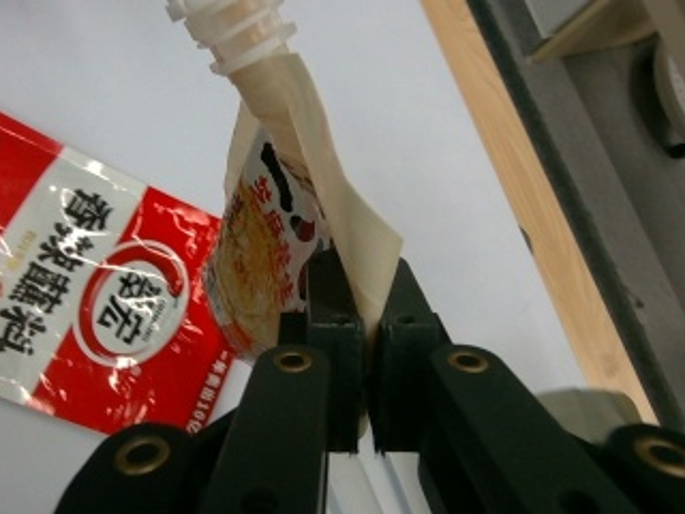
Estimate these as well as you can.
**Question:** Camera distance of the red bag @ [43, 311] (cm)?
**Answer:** 27.0 centimeters

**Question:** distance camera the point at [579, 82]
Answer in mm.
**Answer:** 1571 millimeters

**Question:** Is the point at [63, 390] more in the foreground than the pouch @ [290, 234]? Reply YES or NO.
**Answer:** NO

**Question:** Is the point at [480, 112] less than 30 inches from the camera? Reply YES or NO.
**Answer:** YES

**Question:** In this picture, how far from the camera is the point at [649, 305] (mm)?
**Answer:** 1434 millimeters

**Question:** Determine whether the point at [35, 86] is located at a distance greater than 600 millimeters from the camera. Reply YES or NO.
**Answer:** NO

